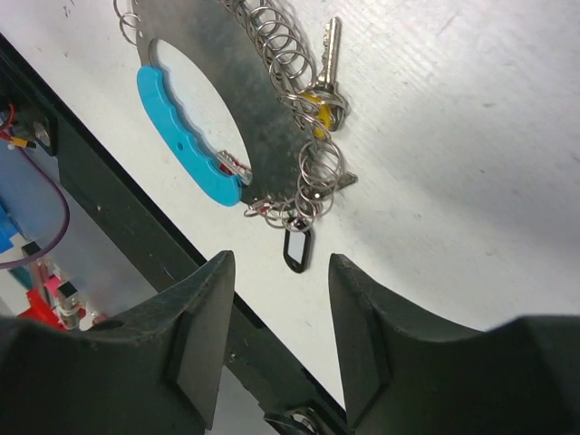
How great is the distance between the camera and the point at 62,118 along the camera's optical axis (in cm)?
38.6

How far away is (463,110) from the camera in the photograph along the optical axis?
149 mm

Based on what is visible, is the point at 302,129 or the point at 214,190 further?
the point at 214,190

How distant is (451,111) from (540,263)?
80 mm

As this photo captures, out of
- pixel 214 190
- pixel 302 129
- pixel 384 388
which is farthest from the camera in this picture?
pixel 214 190

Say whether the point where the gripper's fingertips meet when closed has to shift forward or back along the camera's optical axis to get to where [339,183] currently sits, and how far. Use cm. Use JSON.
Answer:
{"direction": "forward", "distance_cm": 5.5}

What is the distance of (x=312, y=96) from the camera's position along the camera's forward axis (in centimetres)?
18.4

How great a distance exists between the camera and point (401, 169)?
179 mm

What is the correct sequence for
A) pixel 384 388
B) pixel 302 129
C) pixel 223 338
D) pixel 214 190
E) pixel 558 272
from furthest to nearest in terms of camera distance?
pixel 214 190 > pixel 302 129 > pixel 558 272 > pixel 223 338 > pixel 384 388

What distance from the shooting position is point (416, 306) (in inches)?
3.50

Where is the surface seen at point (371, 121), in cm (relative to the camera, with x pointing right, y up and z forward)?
(4.1, 4.7, 17.7)

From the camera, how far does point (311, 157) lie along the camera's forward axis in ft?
0.672

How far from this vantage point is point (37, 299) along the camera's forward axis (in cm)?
95.3

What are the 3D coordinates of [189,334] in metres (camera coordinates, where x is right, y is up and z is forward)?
(-0.023, -0.028, 0.083)

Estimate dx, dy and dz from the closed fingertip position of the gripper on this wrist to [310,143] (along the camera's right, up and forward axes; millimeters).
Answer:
(15, 59, 49)

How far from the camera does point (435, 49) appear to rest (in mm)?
144

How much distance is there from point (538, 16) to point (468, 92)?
3.2 cm

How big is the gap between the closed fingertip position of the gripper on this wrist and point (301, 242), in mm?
101

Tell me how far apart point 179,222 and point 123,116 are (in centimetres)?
10.7

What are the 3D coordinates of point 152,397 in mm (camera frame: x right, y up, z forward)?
(-24, -32, 62)

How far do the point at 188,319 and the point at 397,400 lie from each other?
0.047 meters

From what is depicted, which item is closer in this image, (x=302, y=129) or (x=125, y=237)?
(x=302, y=129)

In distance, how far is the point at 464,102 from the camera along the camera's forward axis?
14.7cm

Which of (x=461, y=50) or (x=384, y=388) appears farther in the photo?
(x=461, y=50)

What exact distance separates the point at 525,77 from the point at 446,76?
0.028 m

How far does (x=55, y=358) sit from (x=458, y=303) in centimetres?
20.2

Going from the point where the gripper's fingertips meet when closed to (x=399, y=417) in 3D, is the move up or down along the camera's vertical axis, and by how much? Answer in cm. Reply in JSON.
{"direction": "down", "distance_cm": 2.0}
